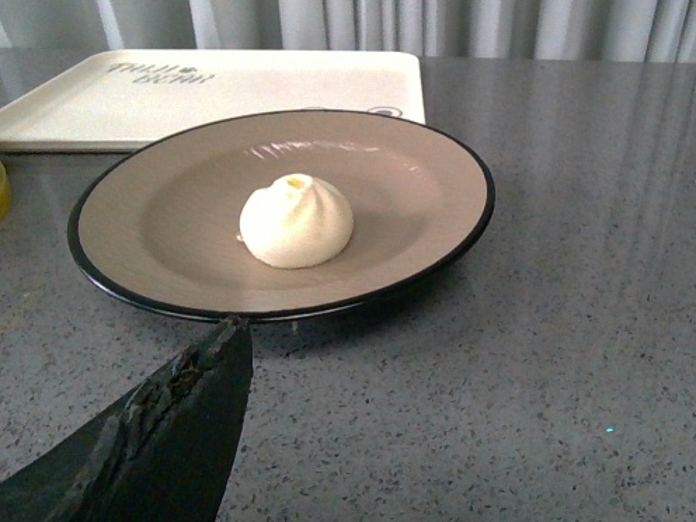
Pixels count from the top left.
**Question:** Tell me whether the grey-beige plate seen at (x=409, y=181) is left or right of the cream tray seen at (x=254, y=90) in the image.
**Answer:** Right.

**Question:** Would the robot find the cream-white bun narrow enough for its fingers, which open to 3 cm?
**Answer:** No.

**Question:** Toward the grey-beige plate seen at (x=409, y=181): must the cream-white bun shift left or right in the frame?
**Answer:** Right.

**Question:** Image-space vertical direction of the cream tray seen at (x=254, y=90) relative to the cream-white bun: up or down?
**Answer:** Up.

**Question:** If someone slid the grey-beige plate seen at (x=409, y=181) over to the cream tray seen at (x=254, y=90), would it travel up or down in the frame?
**Answer:** Up.

**Question:** From the camera's viewpoint, does the cream tray seen at (x=254, y=90) sit closer or farther than the grey-beige plate seen at (x=409, y=181)?
**Answer:** Farther.

**Question:** Toward the cream-white bun: does the cream tray seen at (x=254, y=90) go closer to the camera or farther from the camera?
**Answer:** Closer.

